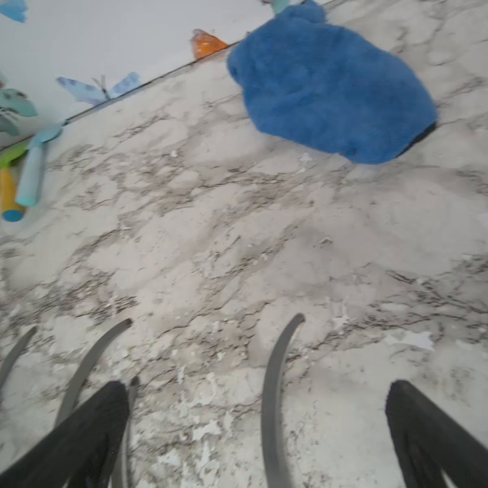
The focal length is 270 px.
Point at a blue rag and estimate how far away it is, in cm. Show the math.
Position in the image: (332, 94)
Edge pixels: (245, 38), (407, 146)
Apparent span = √((407 - 245)² + (146 - 38)²) = 195 px
Actual span ≈ 19.9 cm
Depth = focal length × actual span / apparent span = 270 × 19.9 / 195 = 27.6 cm
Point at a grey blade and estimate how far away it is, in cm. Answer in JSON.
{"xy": [273, 446], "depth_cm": 21.5}
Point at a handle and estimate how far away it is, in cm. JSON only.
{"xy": [29, 192], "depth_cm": 42.5}
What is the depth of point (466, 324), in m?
0.200
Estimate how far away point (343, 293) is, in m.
0.236
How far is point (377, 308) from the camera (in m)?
0.223
